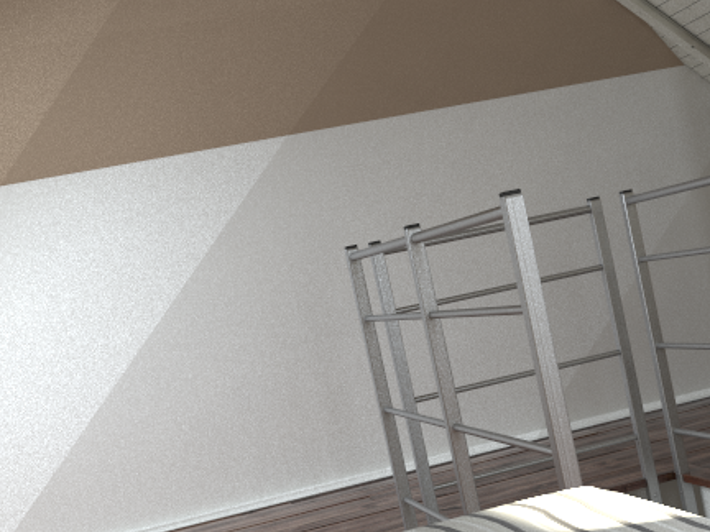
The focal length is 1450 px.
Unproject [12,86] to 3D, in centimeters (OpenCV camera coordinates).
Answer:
(-112, -59, 496)

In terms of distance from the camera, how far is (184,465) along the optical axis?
17.1 feet

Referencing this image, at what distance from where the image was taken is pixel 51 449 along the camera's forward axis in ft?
16.8

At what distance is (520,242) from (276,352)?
298 cm

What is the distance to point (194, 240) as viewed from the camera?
17.2 feet

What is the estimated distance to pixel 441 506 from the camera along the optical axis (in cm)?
439

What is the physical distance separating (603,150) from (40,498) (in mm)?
2429

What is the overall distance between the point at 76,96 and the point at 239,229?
0.72 meters

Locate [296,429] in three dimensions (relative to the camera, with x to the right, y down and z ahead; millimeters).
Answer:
(-208, 595, 5283)

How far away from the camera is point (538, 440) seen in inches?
212

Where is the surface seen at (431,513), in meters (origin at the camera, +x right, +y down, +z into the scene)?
(0.19, 0.61, 3.56)

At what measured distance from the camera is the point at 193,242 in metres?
5.25

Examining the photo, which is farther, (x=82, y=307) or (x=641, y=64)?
(x=641, y=64)

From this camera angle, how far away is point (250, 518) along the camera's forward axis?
5.04 meters

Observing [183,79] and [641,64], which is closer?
[183,79]

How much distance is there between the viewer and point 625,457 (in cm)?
453

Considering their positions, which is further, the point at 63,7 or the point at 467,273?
the point at 467,273

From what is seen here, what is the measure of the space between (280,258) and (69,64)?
982mm

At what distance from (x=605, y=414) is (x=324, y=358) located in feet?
3.62

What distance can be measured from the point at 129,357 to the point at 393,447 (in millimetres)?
1590

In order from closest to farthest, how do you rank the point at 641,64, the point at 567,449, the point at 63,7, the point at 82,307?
the point at 567,449 → the point at 63,7 → the point at 82,307 → the point at 641,64

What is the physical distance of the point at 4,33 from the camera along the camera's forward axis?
4854 mm

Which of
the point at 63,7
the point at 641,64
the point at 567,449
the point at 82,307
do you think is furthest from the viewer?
the point at 641,64
